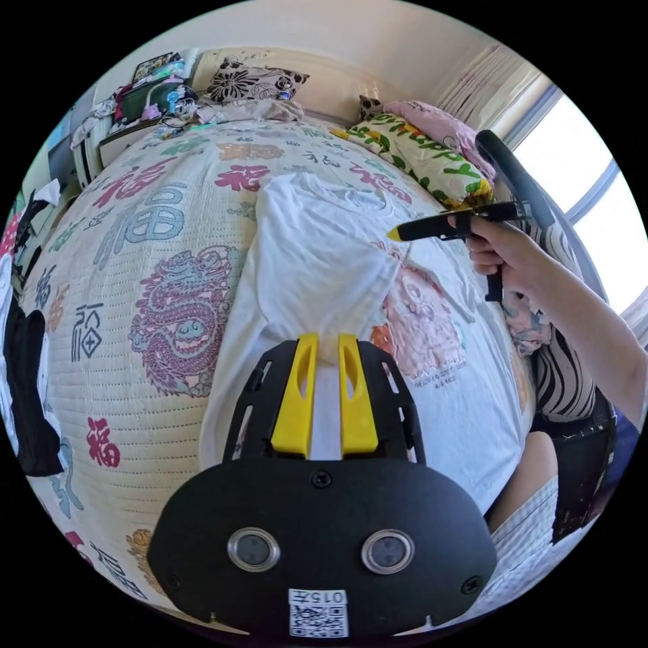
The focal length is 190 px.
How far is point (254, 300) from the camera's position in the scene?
18.0 cm

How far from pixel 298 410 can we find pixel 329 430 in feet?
0.352

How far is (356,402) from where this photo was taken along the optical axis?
7.6cm

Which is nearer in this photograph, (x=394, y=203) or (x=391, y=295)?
(x=391, y=295)

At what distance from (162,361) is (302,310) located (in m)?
0.150

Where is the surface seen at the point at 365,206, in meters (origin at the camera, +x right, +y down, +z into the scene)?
(0.081, -0.254, 0.337)

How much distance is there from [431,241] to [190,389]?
1.706 ft

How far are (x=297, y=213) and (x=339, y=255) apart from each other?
0.335ft

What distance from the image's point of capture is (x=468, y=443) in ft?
0.657

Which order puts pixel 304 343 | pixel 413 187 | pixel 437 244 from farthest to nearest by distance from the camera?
pixel 413 187 → pixel 437 244 → pixel 304 343

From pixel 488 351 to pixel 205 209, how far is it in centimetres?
56.9

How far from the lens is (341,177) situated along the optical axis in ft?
1.245

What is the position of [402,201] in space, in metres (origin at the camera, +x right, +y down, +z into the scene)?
(0.216, -0.363, 0.435)

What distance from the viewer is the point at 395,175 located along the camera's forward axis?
0.594 meters

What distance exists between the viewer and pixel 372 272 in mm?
246

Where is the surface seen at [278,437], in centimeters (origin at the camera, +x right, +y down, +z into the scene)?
(-1.8, 4.0, 6.2)

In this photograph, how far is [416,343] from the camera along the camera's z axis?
0.235 metres

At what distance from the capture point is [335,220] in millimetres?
284

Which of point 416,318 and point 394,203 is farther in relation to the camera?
point 394,203

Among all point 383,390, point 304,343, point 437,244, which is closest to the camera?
point 383,390

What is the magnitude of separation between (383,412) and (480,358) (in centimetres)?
34.2

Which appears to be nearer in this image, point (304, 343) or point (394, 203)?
point (304, 343)

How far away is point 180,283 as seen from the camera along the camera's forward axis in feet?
0.534
